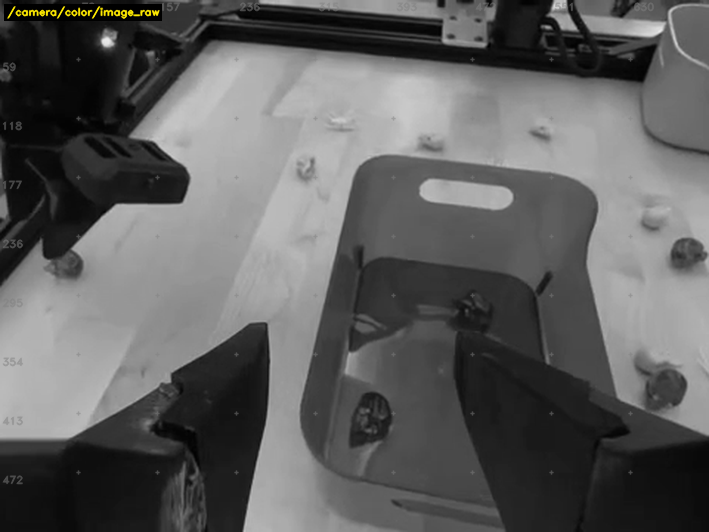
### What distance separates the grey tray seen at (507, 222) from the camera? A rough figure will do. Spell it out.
thirty-two centimetres

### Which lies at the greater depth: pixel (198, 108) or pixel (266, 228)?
pixel (198, 108)

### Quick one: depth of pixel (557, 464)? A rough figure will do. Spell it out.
seven centimetres

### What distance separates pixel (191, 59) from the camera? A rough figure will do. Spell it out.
fifty-five centimetres

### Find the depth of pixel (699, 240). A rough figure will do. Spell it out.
thirty-nine centimetres

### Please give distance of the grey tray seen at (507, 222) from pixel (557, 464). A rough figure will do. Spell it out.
twenty-six centimetres

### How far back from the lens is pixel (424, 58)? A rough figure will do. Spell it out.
fifty-eight centimetres

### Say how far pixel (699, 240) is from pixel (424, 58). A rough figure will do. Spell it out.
thirty-five centimetres

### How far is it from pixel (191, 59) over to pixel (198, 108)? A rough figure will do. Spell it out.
eleven centimetres

